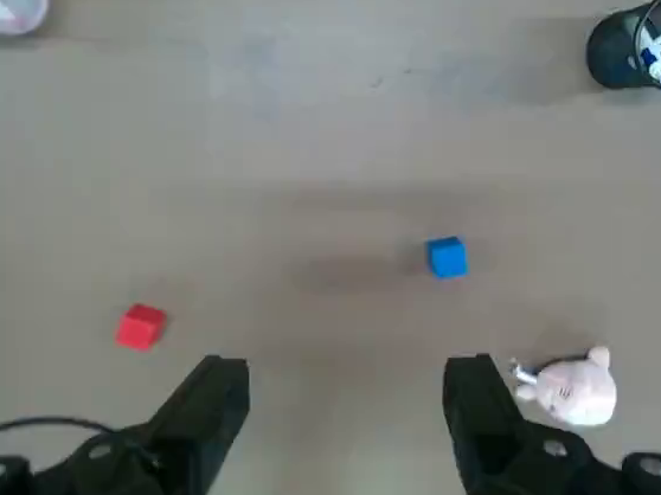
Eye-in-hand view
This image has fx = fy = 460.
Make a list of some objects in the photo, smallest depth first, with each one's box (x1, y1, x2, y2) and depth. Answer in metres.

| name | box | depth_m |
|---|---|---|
| red cube | [116, 304, 166, 351] | 0.496 |
| blue cube | [426, 237, 467, 279] | 0.506 |
| pink plush toy | [511, 347, 617, 426] | 0.534 |

